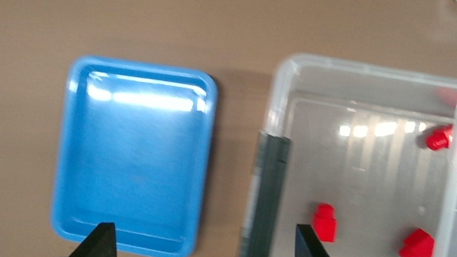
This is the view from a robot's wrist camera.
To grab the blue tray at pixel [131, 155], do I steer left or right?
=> Left
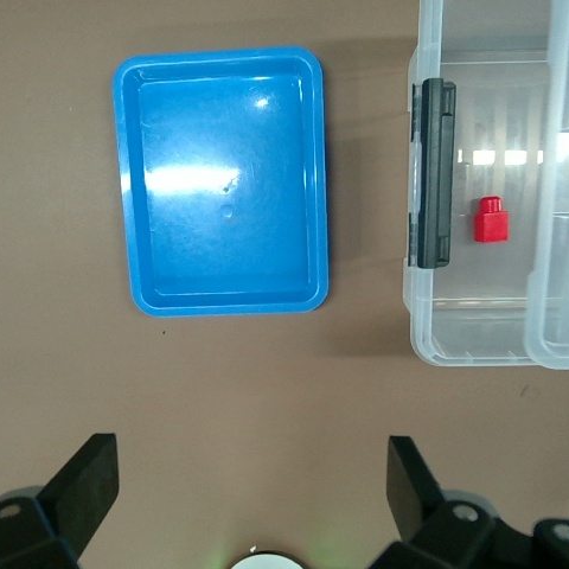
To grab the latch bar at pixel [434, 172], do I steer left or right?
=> Right
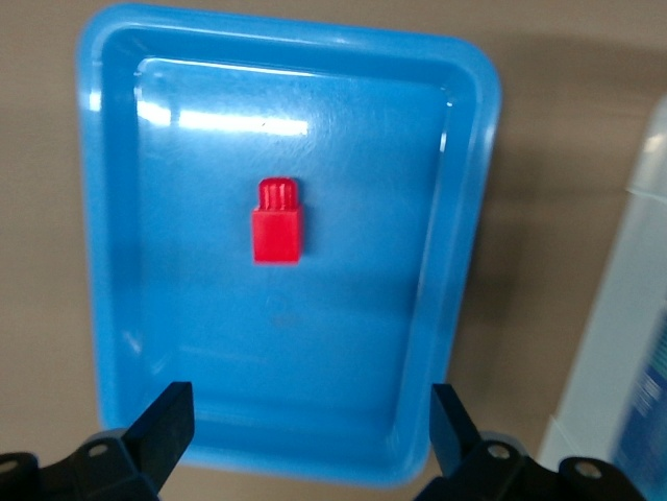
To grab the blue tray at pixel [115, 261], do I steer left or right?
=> Left
